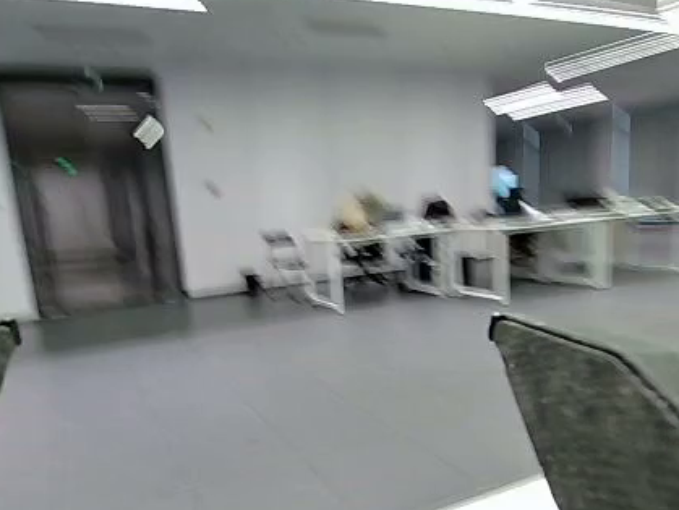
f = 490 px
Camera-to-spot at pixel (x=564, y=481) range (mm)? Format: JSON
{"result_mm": 76}

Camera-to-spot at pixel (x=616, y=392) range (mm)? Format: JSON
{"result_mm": 66}

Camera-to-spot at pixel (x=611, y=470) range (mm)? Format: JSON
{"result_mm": 66}

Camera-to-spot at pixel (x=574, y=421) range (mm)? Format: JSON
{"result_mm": 74}

